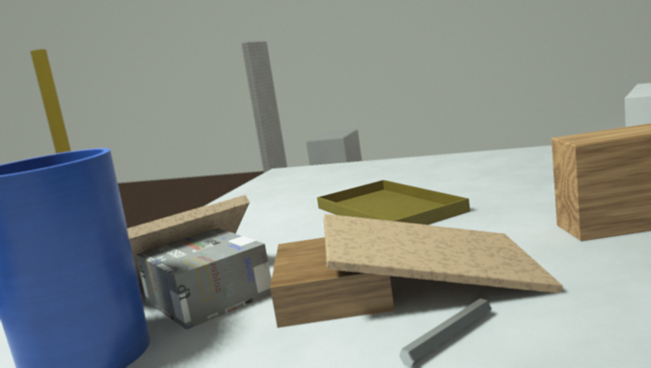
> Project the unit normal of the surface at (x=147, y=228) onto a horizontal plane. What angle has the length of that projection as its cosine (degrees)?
About 41 degrees
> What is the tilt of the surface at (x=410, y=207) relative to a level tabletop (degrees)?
About 0 degrees
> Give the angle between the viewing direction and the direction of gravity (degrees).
About 78 degrees
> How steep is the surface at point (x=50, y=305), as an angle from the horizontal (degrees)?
About 89 degrees
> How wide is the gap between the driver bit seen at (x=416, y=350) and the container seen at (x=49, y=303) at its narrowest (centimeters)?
About 13.9 cm
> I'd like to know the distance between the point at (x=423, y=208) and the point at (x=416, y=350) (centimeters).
About 24.9 cm
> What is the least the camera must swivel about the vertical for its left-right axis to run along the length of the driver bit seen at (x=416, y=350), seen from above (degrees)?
About 41 degrees
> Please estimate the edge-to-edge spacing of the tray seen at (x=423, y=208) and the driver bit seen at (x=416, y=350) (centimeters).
About 14.5 cm
